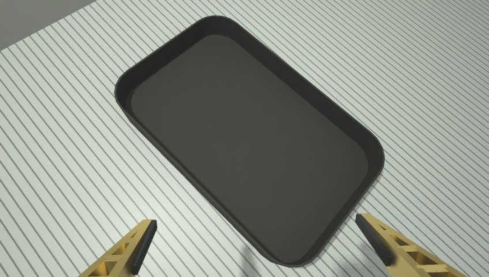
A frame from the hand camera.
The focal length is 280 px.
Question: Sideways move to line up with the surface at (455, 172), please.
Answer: right: 281 millimeters

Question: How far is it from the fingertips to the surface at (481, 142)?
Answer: approximately 411 millimeters

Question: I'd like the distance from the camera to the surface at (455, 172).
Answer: approximately 368 millimeters

